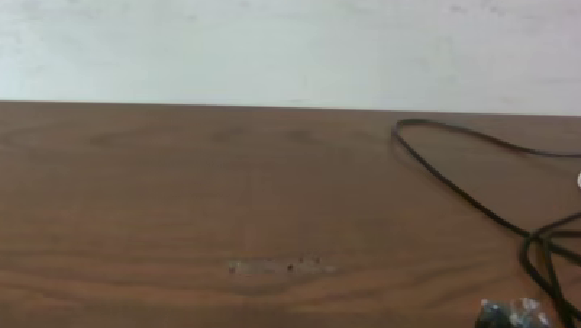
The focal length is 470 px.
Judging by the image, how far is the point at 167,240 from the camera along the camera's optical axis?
1.215 ft

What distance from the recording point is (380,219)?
427mm

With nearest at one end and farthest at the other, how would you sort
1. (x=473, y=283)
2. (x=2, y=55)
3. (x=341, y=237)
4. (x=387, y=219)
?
(x=473, y=283) → (x=341, y=237) → (x=387, y=219) → (x=2, y=55)

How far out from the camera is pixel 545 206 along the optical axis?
471 millimetres

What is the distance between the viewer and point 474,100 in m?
0.655

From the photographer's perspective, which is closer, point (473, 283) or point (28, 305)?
point (28, 305)

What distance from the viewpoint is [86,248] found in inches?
13.79

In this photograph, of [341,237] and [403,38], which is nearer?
[341,237]

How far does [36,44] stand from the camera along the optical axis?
0.547 metres

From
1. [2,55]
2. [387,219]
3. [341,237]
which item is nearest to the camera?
[341,237]

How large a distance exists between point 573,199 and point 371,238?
0.728 feet

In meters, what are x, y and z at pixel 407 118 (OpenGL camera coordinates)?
(0.146, 0.057, -0.628)

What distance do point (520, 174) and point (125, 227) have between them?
1.327 ft

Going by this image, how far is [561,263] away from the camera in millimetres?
400

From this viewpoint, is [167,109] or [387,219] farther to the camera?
[167,109]

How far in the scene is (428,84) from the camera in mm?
637

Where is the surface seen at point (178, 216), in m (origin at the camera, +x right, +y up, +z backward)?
(-0.097, -0.046, -0.399)

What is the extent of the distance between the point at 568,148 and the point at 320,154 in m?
0.292

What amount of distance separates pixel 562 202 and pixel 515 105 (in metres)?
0.219

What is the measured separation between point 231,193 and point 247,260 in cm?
9.3

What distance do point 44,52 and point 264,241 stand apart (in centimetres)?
38.7

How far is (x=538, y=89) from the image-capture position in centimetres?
65.8

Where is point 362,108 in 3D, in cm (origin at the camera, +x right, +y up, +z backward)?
(9.2, 7.3, -64.1)
